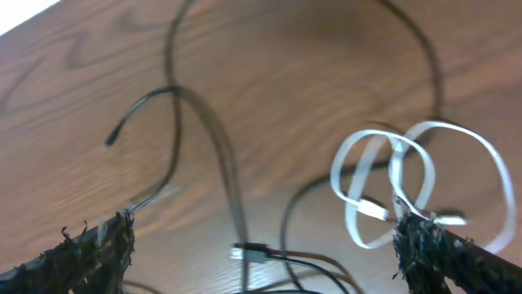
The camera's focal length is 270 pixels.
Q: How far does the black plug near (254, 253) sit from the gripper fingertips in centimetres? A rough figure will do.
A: 22
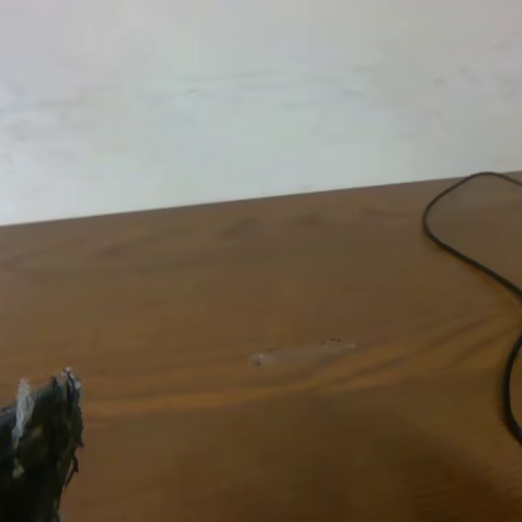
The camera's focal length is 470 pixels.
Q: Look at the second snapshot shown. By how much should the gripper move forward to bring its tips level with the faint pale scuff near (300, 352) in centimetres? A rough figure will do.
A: 23
